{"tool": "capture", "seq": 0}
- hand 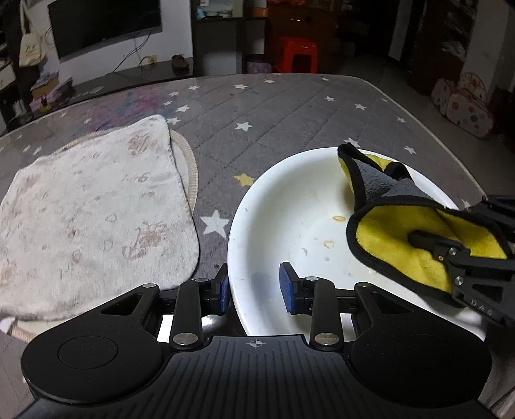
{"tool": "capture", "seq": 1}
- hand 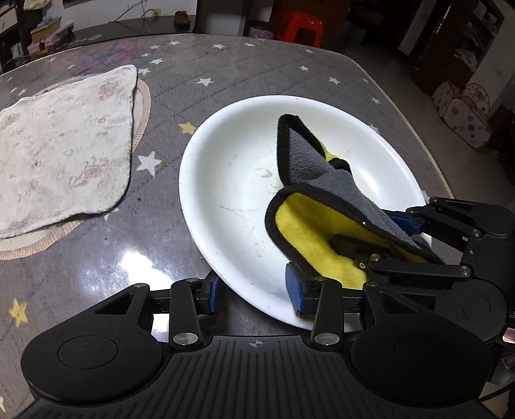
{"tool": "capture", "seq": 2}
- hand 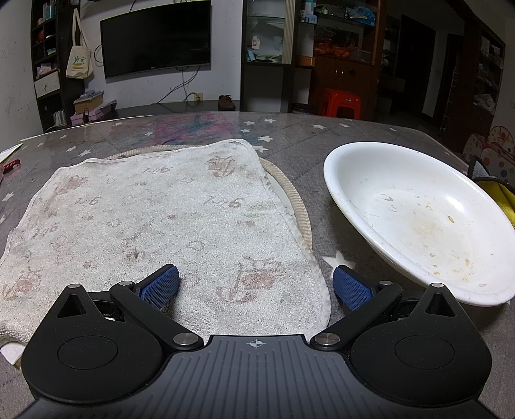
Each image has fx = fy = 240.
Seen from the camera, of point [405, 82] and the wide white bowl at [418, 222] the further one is point [405, 82].
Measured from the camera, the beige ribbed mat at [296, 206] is 21.6 centimeters away.
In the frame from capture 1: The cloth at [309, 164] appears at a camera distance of 17.2 centimeters.
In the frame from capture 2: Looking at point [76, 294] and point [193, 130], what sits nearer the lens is point [76, 294].
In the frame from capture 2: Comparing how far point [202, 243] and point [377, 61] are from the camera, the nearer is point [202, 243].
